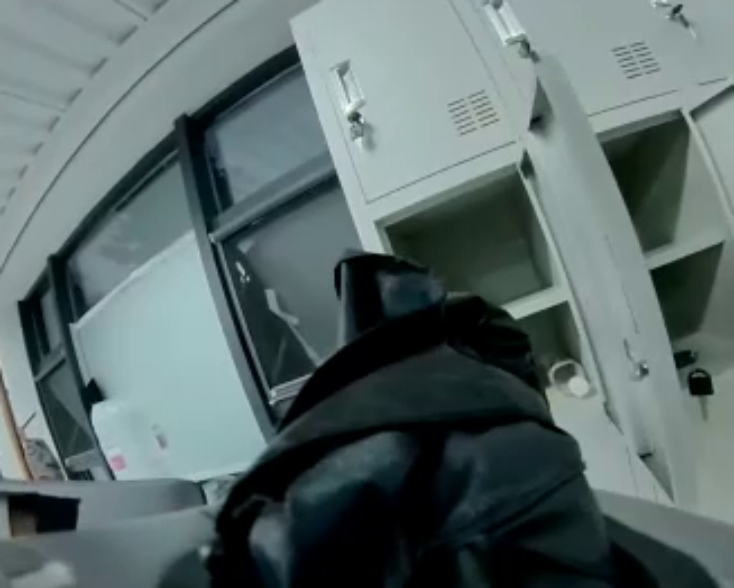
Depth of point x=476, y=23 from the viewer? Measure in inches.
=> about 17.9 in
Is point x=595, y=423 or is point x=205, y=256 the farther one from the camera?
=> point x=205, y=256
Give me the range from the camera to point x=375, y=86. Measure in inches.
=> about 20.4 in
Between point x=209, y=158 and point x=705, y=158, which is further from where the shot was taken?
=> point x=209, y=158
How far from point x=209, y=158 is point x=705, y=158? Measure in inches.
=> about 74.5 in
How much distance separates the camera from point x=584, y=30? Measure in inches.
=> about 15.5 in
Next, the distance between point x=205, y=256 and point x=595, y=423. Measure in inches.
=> about 60.3 in
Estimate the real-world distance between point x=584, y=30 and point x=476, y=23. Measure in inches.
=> about 6.8 in
